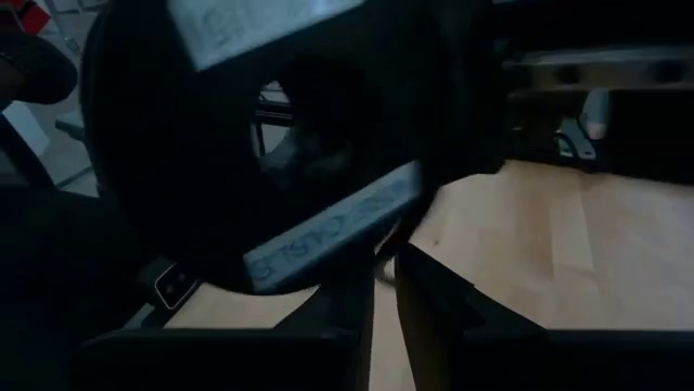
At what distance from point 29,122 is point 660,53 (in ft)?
9.824

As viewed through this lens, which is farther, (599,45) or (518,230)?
(518,230)

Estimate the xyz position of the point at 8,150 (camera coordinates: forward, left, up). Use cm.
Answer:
(76.5, 74.8, 10.1)

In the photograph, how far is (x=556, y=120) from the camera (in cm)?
54.9

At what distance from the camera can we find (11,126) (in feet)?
2.493

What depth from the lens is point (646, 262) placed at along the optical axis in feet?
1.315

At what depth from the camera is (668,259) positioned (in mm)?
402

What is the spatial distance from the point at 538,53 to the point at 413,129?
38mm

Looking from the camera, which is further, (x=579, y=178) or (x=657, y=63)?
(x=579, y=178)

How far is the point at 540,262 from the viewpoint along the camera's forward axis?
0.408m

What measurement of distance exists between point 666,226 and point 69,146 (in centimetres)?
286.8

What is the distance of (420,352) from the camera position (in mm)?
82

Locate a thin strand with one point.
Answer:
(382, 259)

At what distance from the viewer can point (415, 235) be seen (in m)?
0.452

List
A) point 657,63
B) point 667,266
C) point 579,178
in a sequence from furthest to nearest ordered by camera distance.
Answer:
point 579,178
point 667,266
point 657,63

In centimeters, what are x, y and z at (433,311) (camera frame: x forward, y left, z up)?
(7.1, -1.7, -2.3)

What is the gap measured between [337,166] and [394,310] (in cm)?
30.3

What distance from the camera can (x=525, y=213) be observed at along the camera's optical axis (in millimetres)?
477
